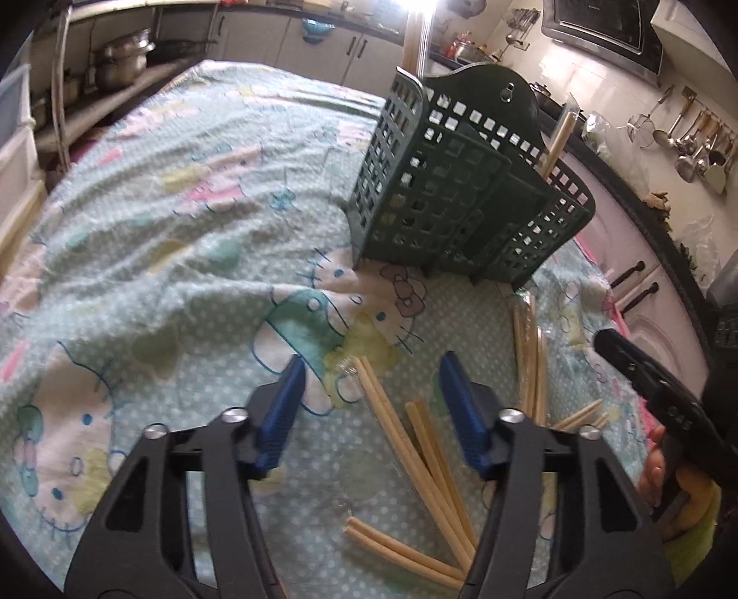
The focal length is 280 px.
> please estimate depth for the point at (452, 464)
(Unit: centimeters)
Approximately 13 centimeters
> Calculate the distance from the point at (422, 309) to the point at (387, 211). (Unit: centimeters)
Approximately 7 centimeters
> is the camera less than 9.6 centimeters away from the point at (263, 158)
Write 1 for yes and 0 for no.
0
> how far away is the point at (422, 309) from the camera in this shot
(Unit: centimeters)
Approximately 19 centimeters
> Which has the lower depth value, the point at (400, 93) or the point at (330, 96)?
The point at (400, 93)
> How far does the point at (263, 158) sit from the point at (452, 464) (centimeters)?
Approximately 28 centimeters
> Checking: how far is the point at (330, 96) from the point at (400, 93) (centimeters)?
Approximately 34 centimeters
